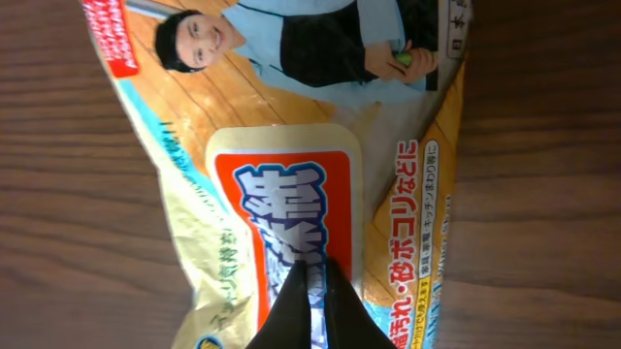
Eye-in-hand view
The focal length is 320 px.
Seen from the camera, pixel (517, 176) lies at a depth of 11.9 cm.
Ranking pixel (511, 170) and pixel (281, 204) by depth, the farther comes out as pixel (511, 170).
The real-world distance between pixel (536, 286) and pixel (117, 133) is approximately 19.7 cm.
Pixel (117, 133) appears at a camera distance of 14.8 cm.
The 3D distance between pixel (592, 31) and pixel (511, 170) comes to 5.1 cm.
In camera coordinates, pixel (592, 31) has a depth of 10.3 cm.
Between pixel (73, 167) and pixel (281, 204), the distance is 13.2 cm.
